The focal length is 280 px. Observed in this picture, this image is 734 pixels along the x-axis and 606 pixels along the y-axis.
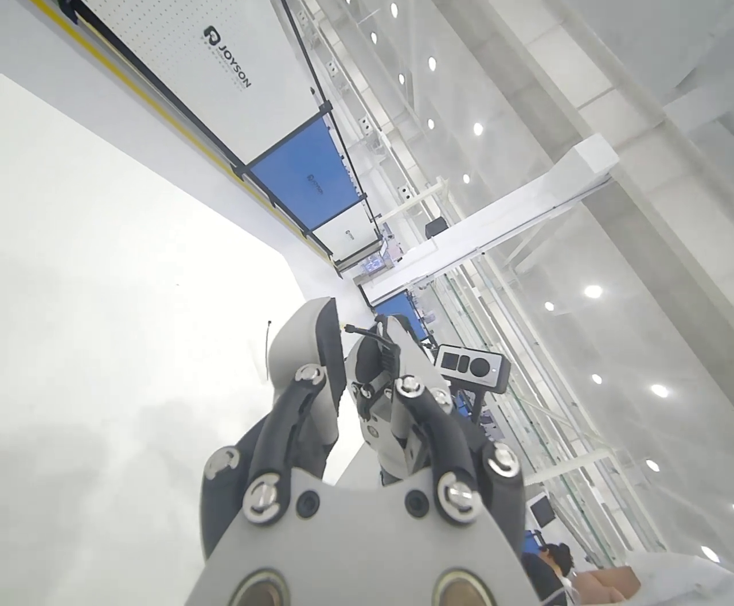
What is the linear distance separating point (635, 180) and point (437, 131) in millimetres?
3109

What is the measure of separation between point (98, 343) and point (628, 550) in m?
6.360

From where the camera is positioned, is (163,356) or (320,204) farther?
(320,204)

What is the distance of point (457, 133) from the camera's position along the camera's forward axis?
370.6 cm

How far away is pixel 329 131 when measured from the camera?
216.9cm

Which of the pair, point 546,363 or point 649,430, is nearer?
point 649,430

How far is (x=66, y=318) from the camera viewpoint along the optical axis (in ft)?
0.716

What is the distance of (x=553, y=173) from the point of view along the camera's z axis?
87.90 inches

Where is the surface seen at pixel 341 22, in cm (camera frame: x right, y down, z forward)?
(-32.3, -520.8, 444.5)

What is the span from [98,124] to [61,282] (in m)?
1.440

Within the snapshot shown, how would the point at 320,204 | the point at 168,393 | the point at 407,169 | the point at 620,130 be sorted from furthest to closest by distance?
the point at 407,169
the point at 320,204
the point at 620,130
the point at 168,393

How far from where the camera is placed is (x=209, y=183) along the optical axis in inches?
66.46

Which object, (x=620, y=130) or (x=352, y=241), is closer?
(x=620, y=130)

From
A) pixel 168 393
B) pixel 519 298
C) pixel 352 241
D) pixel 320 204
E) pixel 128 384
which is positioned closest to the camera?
pixel 128 384

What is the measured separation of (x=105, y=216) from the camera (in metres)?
0.297

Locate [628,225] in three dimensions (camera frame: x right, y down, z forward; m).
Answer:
(2.353, -0.823, 2.226)

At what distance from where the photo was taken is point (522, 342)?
14.681 ft

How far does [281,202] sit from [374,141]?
3093mm

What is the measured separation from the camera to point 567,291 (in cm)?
326.4

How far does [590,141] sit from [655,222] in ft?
2.562

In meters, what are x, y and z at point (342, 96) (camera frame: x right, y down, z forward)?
(-0.309, -4.012, 4.686)

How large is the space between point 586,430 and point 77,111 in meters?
6.137

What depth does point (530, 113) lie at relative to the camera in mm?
2577
